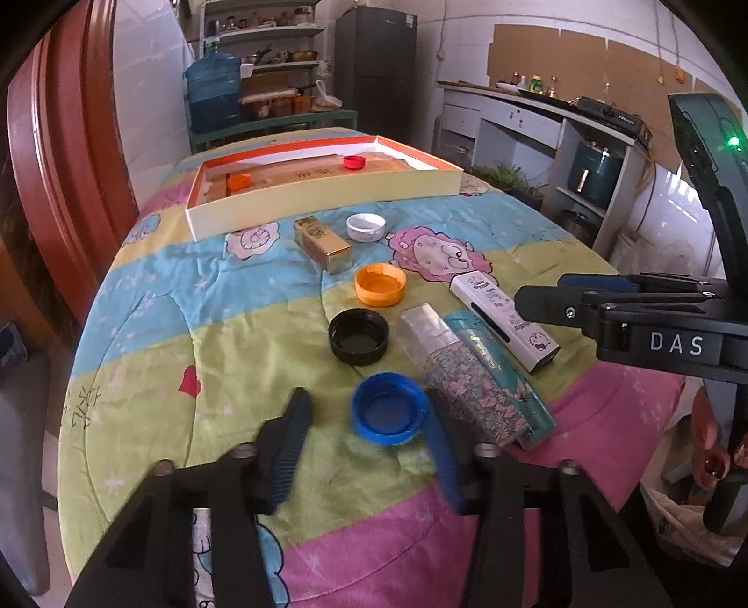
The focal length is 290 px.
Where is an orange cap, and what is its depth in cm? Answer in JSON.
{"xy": [380, 284], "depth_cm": 17.8}
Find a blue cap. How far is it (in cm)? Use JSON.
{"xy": [391, 406], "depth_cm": 11.9}
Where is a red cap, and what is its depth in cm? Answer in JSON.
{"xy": [354, 163], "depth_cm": 34.3}
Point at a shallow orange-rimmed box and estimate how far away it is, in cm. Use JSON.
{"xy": [435, 176], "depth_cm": 28.6}
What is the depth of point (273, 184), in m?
0.30
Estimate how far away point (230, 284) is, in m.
0.18
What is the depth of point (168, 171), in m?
0.49
